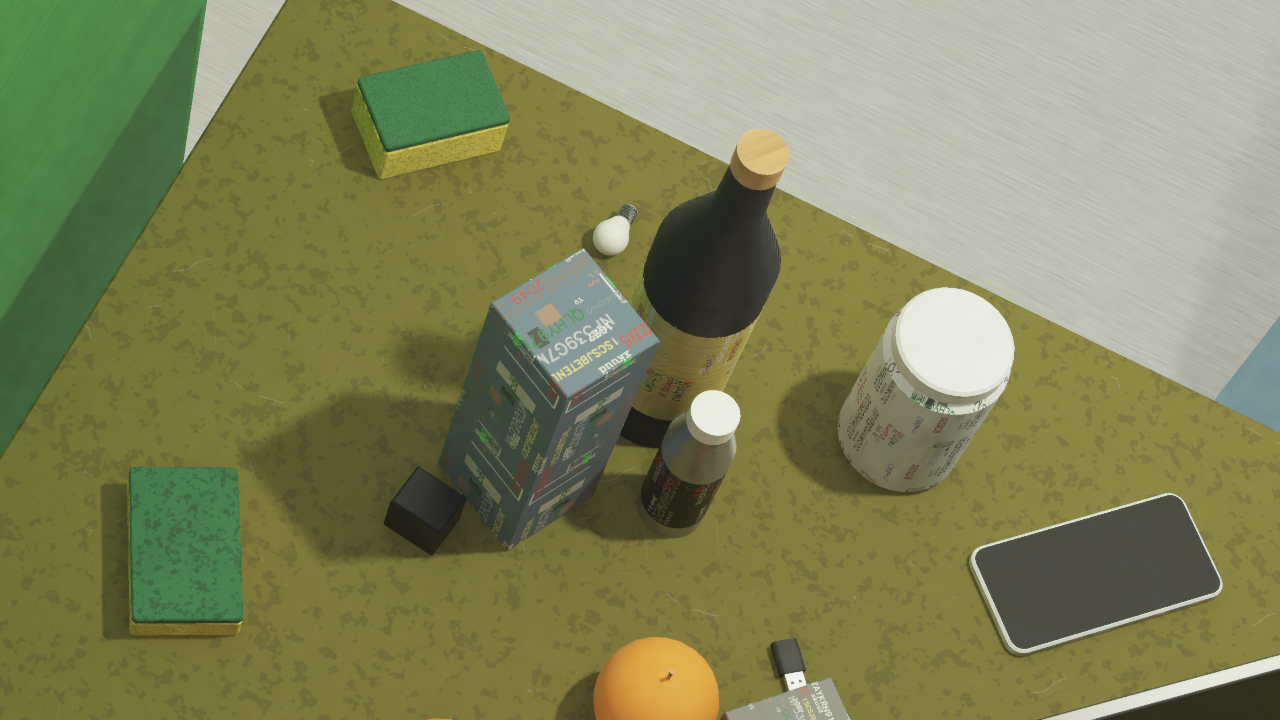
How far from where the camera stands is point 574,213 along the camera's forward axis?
6.989ft

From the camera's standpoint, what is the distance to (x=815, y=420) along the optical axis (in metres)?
2.094

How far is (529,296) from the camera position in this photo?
185.1 centimetres

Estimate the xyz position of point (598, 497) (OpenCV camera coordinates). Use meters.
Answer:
(-0.026, 0.086, 2.037)

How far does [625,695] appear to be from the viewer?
6.270 feet

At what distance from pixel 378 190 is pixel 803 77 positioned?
1.197m

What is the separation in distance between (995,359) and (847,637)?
0.653 feet

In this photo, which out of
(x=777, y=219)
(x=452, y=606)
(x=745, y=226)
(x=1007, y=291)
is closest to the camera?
(x=745, y=226)

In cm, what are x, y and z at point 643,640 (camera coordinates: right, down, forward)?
(0.2, 16.7, 193.7)

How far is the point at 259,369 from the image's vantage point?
6.665 ft

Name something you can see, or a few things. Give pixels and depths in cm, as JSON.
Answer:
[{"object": "sponge", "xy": [184, 551], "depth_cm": 193.7}]

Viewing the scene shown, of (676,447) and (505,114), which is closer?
(676,447)

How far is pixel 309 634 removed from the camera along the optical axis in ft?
6.416

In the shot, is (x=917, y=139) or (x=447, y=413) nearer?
(x=447, y=413)

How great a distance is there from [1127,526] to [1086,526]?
28 millimetres

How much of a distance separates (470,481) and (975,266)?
127.0 centimetres

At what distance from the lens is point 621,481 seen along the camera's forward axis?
6.711 ft

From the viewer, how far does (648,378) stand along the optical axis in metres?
1.990
